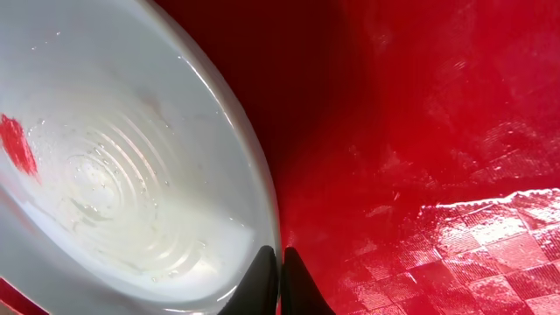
Is the tray seen at (420, 131) at less than 4 centimetres from the camera? (Y/N)
N
Can you tell if the surface at (178, 187) is more than 5.2 centimetres away from the camera? (Y/N)
Y
If you measured from the camera, how much farther would the plate seen at (114, 175) be than the surface at (498, 101)? No need to be exact. Don't use digits.
five centimetres
Verify: the surface at (500, 41) has smaller depth from the camera than the surface at (133, 260). (Y/N)
Y
